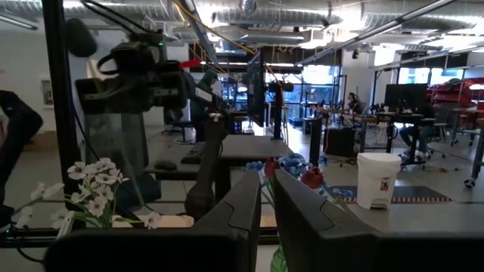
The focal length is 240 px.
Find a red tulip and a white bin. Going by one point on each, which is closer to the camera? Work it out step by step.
Red tulip: pixel (311, 178), depth ≈ 43.6 cm
White bin: pixel (379, 165), depth ≈ 278.9 cm
Comparison: 43.6 < 278.9
Answer: red tulip
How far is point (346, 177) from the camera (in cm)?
391.0
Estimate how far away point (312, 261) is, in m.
0.063
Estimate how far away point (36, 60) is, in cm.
435.3
